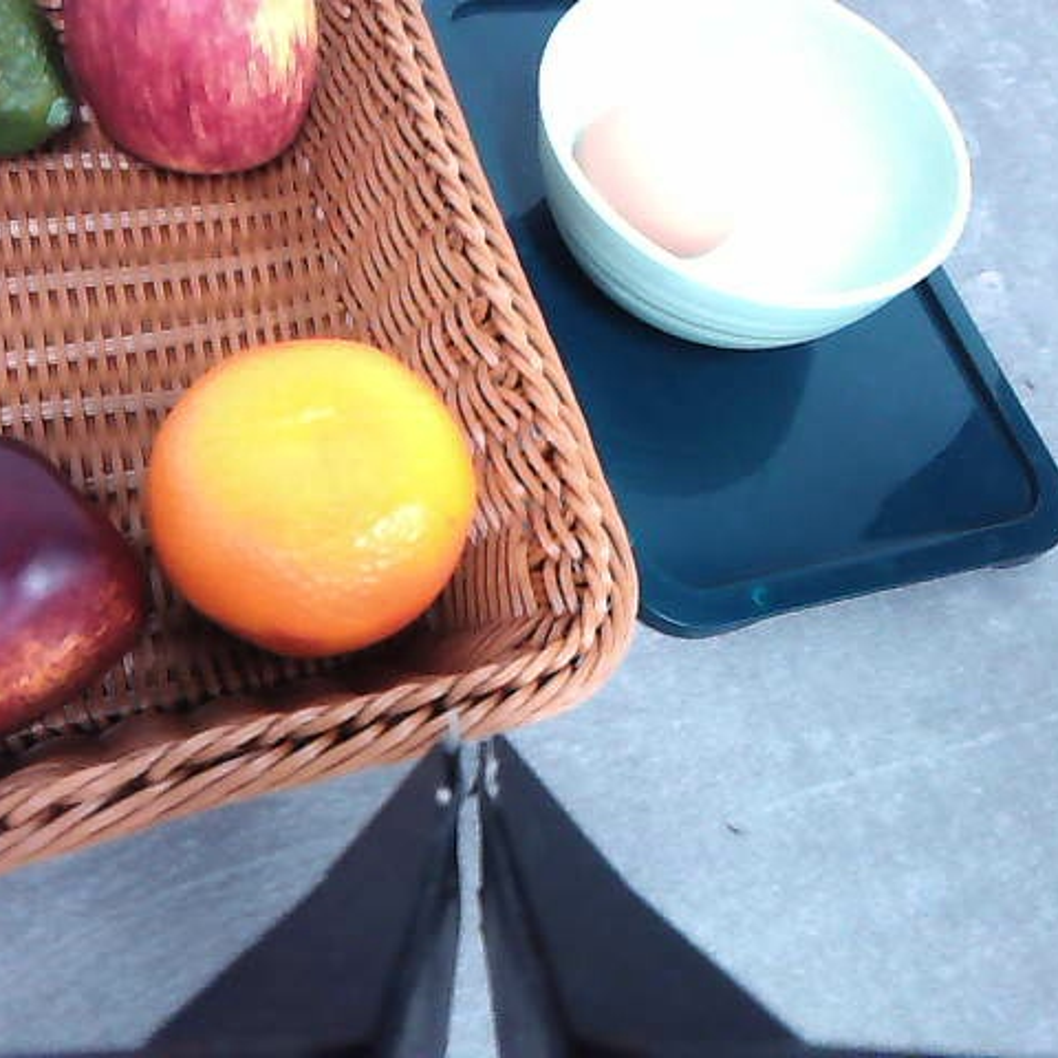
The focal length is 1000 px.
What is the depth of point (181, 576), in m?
0.225
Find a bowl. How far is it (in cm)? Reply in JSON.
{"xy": [840, 144], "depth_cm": 35.6}
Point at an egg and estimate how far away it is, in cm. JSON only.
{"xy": [660, 159], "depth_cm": 35.9}
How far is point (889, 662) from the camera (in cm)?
30.7
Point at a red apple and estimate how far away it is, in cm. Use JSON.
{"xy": [199, 82], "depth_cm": 27.4}
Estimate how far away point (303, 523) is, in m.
0.213
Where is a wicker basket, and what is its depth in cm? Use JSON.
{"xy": [42, 298], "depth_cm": 29.1}
